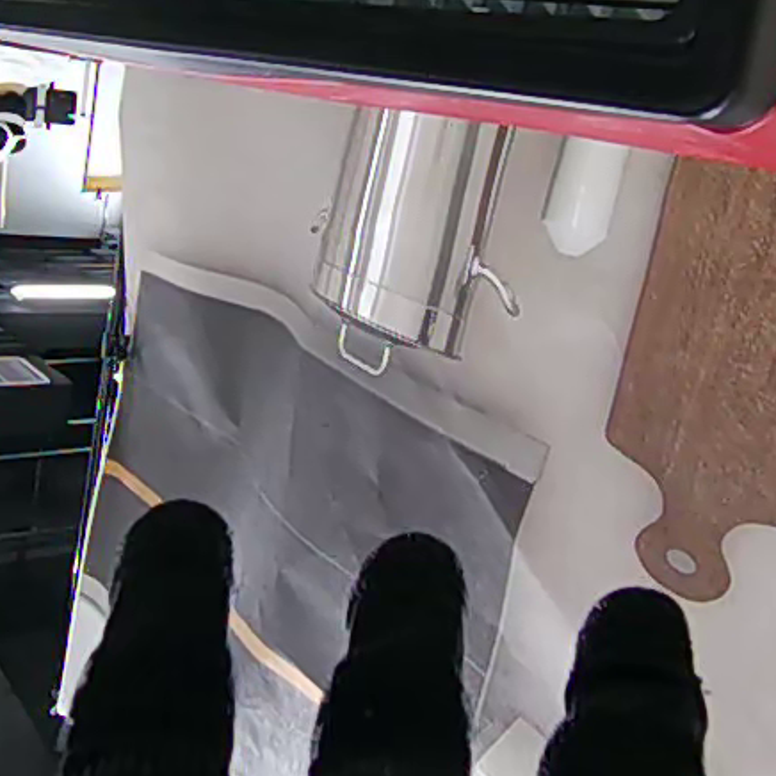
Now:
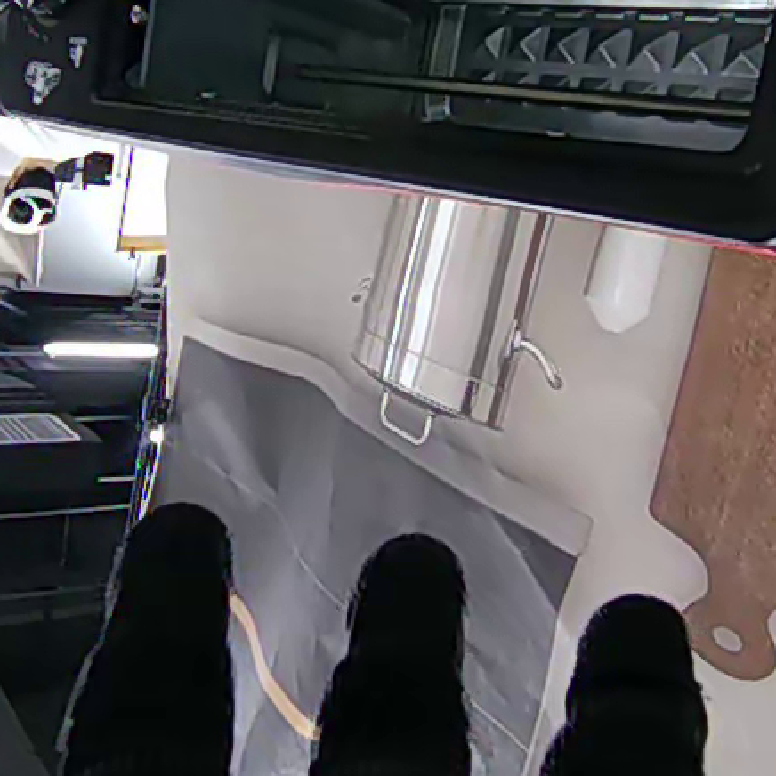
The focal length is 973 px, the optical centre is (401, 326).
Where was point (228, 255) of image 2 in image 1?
[186, 187]
